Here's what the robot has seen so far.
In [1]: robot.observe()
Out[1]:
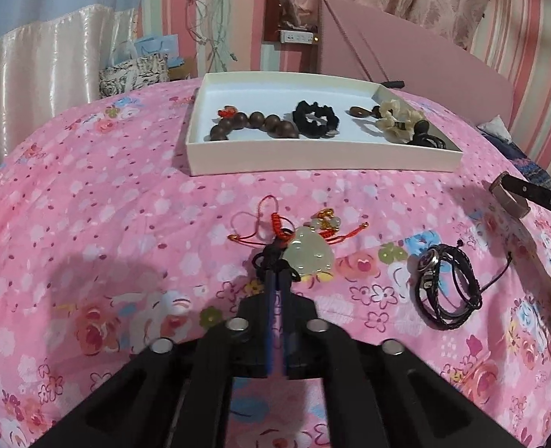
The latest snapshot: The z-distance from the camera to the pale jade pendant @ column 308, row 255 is 143 mm.
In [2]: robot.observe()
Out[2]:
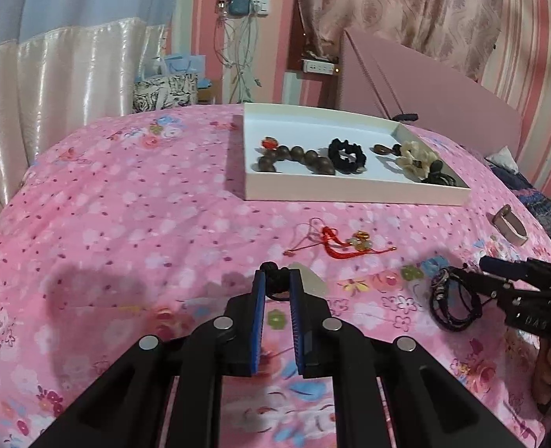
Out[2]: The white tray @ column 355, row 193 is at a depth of 251 mm.
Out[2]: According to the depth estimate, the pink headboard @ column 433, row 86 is 962 mm from the camera.
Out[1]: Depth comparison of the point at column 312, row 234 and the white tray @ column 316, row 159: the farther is the white tray @ column 316, row 159.
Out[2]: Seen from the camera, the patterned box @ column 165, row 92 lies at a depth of 577 mm.
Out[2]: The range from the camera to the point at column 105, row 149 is 279 mm.
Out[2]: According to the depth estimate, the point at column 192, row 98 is 650 mm from the camera.
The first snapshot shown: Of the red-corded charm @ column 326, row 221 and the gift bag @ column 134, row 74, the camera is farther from the gift bag.
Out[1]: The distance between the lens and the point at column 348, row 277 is 145 mm.
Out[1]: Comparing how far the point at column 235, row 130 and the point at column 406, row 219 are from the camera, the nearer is the point at column 406, row 219.
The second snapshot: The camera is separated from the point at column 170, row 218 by 210 mm.
